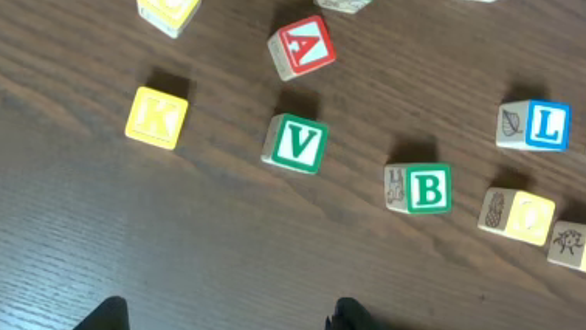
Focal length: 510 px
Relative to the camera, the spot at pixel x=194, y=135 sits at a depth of 31.9 cm.
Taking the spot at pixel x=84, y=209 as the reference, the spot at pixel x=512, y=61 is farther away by 7.5 cm.
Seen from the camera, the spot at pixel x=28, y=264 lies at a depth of 29.4 cm.
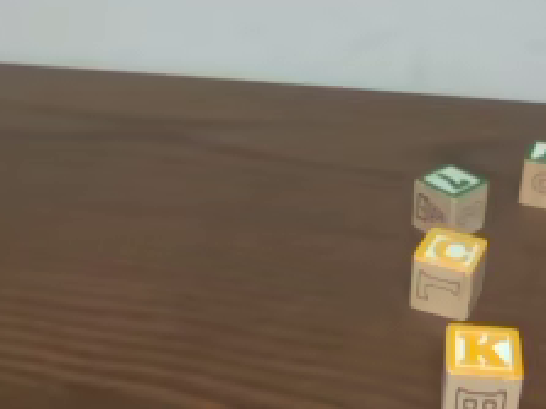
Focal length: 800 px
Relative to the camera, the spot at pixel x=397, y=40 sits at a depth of 59.5 cm.
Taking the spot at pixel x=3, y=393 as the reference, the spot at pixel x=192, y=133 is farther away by 21.6 cm.
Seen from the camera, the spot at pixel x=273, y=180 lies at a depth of 50.3 cm.
